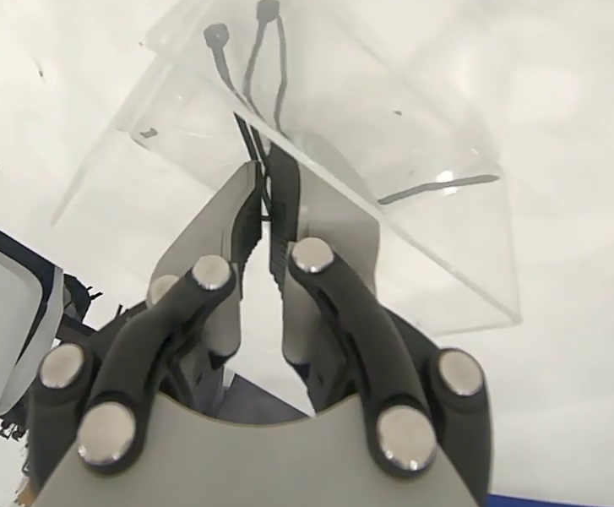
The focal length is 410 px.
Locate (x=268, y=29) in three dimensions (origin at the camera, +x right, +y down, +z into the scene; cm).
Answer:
(-0.8, -5.3, 8.9)

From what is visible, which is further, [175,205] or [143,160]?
[175,205]

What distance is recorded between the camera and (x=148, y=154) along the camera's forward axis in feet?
0.465

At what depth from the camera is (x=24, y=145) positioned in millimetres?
158

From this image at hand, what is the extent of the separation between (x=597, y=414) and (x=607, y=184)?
0.543 feet

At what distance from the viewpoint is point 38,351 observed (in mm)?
502

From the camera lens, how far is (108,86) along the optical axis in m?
0.117

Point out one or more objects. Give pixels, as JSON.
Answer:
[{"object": "clear plastic stand", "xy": [415, 132]}, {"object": "black zip tie", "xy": [283, 69]}]

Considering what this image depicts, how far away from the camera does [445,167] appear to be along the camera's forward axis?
4.47 inches

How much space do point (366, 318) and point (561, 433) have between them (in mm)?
239

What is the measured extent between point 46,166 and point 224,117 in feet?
0.350

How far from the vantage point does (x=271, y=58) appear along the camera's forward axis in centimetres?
9.6

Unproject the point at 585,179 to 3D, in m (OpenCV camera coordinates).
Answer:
(0.069, -0.018, 0.106)

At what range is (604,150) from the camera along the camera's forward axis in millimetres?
98

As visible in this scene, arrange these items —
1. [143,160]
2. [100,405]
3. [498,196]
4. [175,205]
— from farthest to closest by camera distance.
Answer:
[175,205] > [143,160] > [498,196] > [100,405]

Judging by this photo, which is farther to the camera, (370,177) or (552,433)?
(552,433)

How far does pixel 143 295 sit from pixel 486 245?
215 millimetres

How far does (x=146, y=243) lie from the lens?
20.6 centimetres
